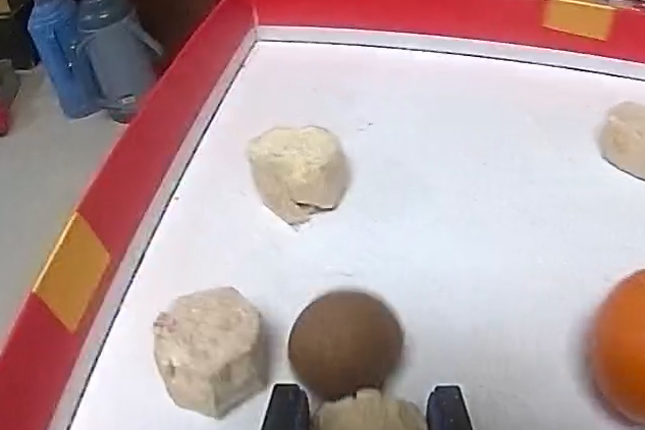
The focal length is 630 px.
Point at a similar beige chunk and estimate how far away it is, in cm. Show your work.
Position in the image: (211, 335)
Opposite edges: (199, 292), (221, 415)
Size in pixels = √((221 - 199)² + (415 - 292)²) = 125 px
True size ≈ 2.8 cm
Depth = focal length × true size / size in pixels = 630 × 2.8 / 125 = 14.1 cm
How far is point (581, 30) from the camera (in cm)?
21.1
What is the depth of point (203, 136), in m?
0.201
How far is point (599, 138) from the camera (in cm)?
18.9
